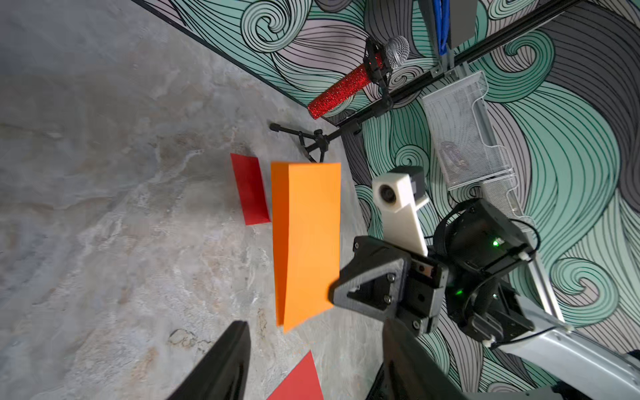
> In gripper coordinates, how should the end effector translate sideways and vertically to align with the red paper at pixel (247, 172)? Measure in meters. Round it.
0.12 meters to the left, 0.05 meters down
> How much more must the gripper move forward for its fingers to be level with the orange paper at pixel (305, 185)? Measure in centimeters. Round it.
9 centimeters
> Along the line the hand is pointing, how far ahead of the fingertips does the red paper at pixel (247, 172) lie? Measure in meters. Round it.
0.32 meters
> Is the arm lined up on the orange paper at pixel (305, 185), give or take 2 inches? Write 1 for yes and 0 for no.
1
